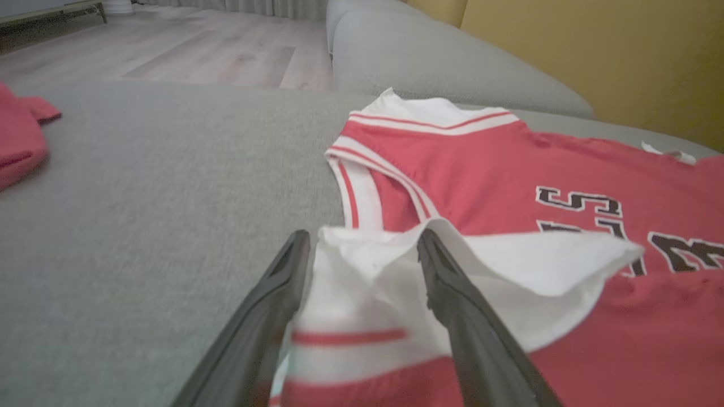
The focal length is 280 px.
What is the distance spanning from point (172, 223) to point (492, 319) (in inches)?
6.09

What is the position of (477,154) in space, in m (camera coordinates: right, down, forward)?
(0.092, -0.050, 0.221)

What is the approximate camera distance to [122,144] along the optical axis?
0.194m

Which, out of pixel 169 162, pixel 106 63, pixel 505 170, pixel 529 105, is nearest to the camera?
pixel 169 162

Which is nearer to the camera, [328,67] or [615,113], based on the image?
[615,113]

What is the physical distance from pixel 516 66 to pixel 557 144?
1.898ft

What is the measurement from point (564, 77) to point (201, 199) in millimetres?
940

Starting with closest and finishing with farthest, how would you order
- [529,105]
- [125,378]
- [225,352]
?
[225,352], [125,378], [529,105]

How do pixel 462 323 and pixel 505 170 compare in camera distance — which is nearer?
pixel 462 323

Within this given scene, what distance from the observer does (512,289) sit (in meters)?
0.118

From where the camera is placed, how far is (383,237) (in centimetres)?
14.1

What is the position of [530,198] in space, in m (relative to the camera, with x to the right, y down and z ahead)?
(0.117, -0.013, 0.192)

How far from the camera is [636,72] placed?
0.559 metres

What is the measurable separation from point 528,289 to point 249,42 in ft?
7.799

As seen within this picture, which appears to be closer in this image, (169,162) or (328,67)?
(169,162)

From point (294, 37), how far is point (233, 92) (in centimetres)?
242.3

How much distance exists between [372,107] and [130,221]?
210 mm

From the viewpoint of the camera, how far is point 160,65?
1400mm

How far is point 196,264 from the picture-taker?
0.130 meters

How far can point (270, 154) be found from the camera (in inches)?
7.89

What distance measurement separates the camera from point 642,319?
0.130 metres

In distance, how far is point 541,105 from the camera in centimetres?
56.1

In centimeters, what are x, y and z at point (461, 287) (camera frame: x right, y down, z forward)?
(2.8, 2.0, 7.9)
